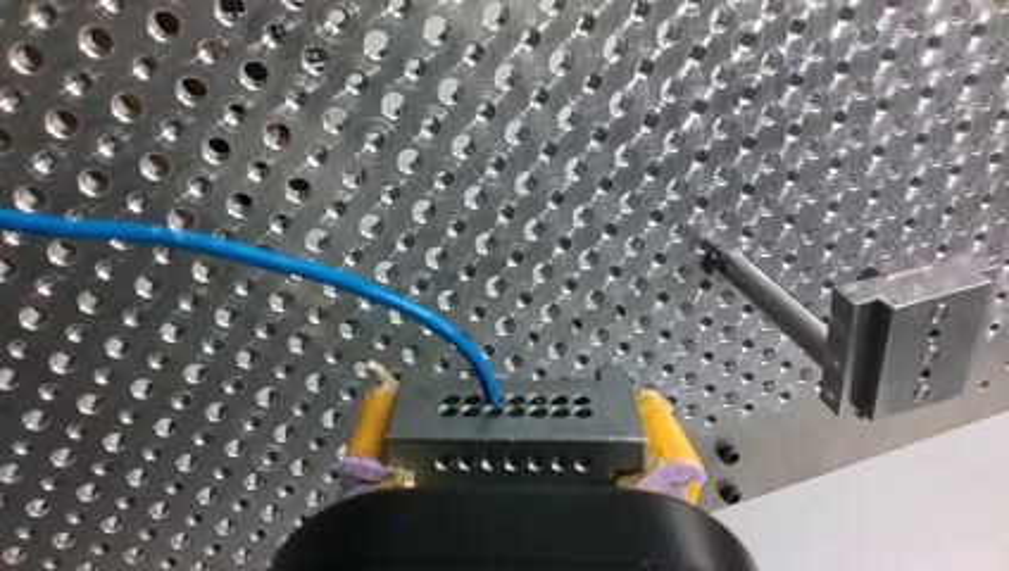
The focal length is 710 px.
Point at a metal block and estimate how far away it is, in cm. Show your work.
Pixel: (562, 436)
Edge pixels: (389, 433), (641, 433)
Apparent size = 641 - 389 = 252 px
Real size ≈ 3.9 cm
Distance = focal length × real size / apparent size = 710 × 3.9 / 252 = 11.0 cm
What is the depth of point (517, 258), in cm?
28.9
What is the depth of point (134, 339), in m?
0.26
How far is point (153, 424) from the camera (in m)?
0.28
